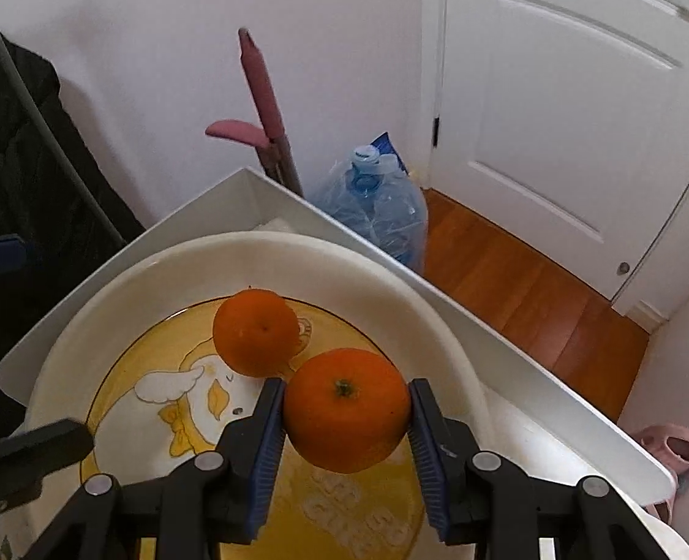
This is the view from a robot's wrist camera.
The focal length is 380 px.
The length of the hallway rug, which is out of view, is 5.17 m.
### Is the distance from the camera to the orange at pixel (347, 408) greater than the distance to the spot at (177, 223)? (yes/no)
no

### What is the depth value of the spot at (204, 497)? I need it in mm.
approx. 62 millimetres

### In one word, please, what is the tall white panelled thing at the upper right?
Door

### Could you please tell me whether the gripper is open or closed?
Closed around an orange

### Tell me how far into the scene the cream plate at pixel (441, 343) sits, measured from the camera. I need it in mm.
approx. 131 millimetres

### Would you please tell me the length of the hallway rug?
5.17 m

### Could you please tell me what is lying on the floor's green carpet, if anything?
The floor is not green carpet; it is reddish-brown with a wood look.

